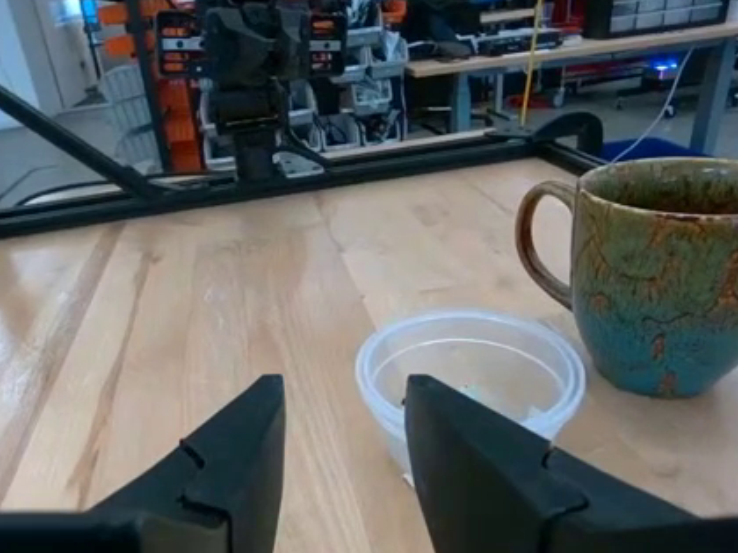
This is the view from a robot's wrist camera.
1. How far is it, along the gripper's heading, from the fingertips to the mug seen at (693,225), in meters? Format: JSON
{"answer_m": 0.146}
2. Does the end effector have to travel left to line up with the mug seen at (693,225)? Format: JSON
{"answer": false}
